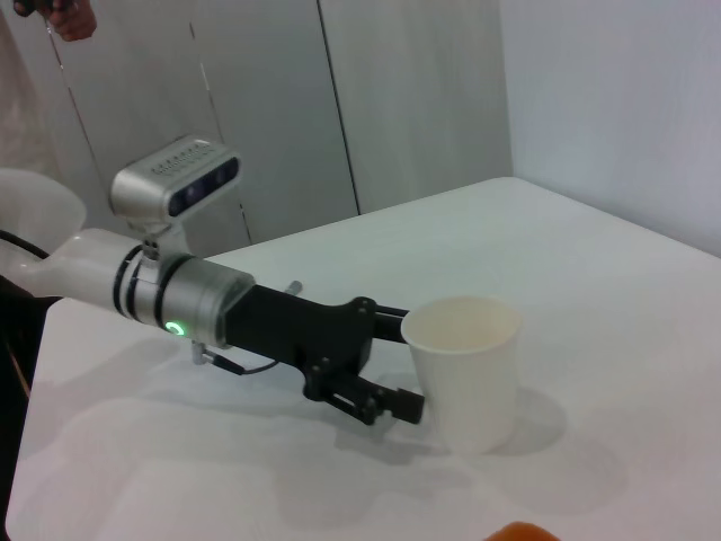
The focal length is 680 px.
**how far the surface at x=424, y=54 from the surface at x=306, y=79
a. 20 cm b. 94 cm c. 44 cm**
c

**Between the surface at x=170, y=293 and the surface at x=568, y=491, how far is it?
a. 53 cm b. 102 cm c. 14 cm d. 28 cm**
d

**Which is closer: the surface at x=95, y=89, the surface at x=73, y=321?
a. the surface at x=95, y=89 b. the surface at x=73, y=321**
b

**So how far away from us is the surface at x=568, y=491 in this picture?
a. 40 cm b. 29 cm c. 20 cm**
a

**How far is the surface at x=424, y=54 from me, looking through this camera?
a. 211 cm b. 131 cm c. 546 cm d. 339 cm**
b

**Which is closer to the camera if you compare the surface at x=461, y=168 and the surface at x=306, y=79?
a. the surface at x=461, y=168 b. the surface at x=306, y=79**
a

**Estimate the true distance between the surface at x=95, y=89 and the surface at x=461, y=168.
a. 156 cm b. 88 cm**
b

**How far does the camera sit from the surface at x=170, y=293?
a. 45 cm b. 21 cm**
a

